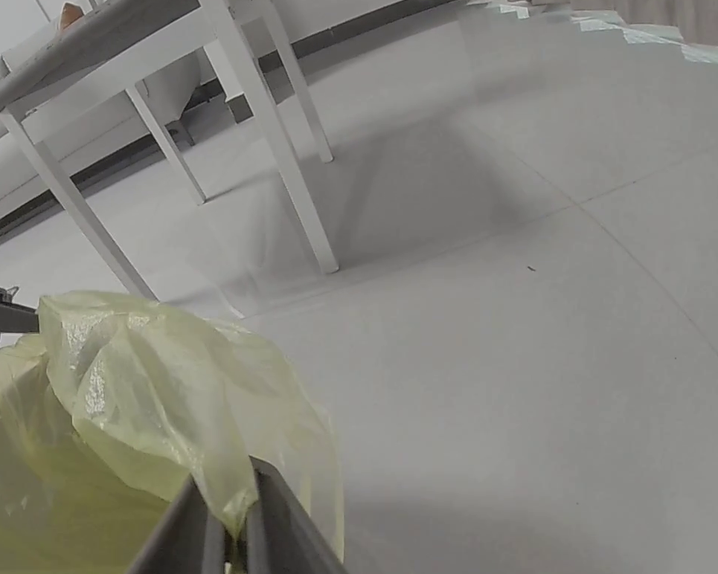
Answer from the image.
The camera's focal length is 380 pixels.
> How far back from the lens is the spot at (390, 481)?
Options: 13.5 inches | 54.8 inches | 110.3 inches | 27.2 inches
13.5 inches
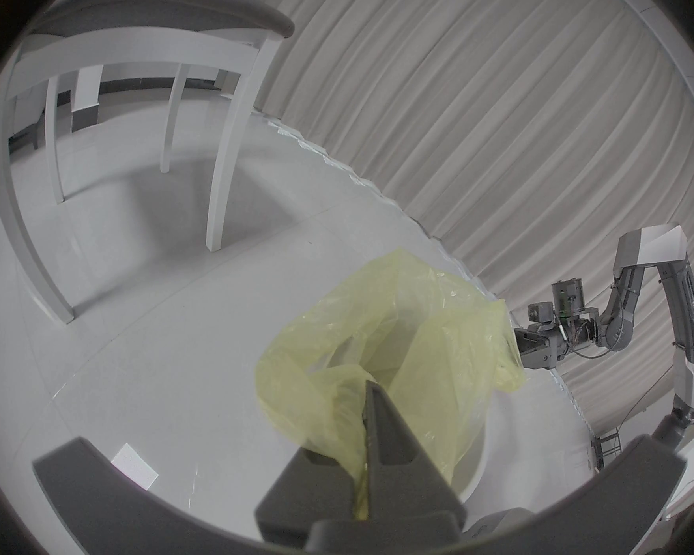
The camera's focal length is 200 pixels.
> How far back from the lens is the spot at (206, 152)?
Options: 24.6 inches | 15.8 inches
24.6 inches
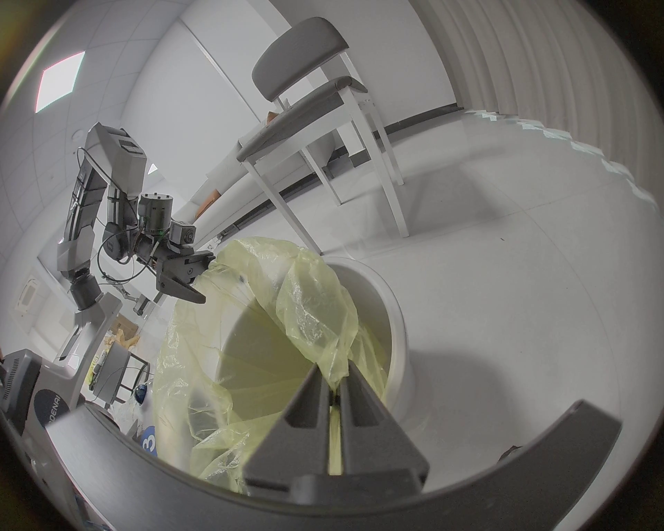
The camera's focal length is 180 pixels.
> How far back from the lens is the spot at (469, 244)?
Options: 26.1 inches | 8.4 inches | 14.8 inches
14.8 inches
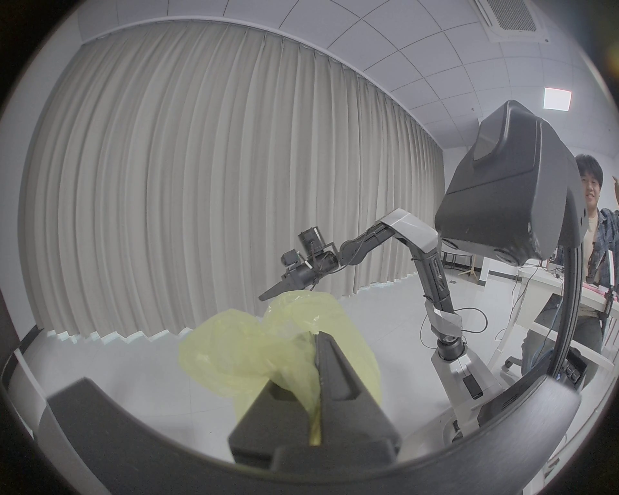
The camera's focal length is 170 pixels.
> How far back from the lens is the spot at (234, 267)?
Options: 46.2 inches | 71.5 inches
46.2 inches
